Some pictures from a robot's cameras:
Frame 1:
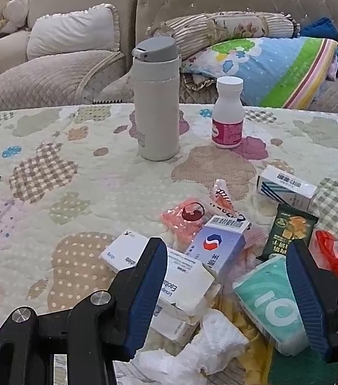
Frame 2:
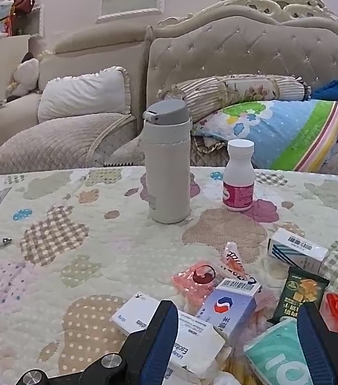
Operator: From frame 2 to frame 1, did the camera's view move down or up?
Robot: Down.
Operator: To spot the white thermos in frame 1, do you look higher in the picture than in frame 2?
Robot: Yes.
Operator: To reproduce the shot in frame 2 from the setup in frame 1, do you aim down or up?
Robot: Up.
